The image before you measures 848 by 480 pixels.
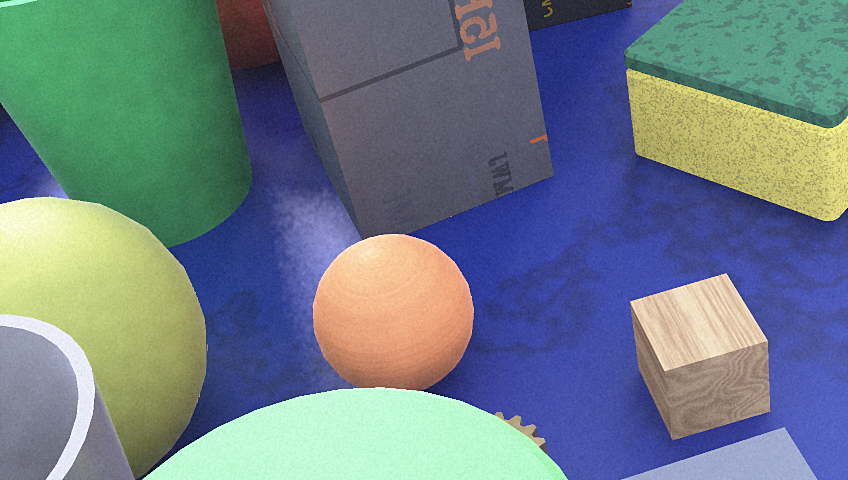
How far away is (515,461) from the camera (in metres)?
0.155

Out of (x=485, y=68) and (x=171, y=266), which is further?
(x=485, y=68)

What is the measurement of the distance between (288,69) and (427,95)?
0.220ft

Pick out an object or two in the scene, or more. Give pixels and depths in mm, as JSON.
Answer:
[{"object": "cube", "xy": [701, 356], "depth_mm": 281}]

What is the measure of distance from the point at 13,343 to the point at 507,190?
18.4cm

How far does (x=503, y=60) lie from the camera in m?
0.352

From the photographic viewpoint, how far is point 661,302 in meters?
0.297

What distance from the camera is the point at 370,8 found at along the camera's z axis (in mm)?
328

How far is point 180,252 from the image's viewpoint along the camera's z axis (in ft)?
1.297

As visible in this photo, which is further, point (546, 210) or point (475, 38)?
point (546, 210)

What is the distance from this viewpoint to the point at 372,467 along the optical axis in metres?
0.159

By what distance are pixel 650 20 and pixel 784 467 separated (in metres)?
0.240

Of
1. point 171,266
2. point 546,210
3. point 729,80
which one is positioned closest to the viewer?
point 171,266

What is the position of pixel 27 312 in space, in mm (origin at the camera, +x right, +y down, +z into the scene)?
(-91, 17, 274)

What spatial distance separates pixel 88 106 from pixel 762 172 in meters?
0.197

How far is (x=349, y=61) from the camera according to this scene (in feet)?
1.099

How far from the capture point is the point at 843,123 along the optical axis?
0.323 meters

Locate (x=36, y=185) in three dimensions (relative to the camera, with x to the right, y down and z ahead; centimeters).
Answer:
(-14.3, -2.0, 44.4)
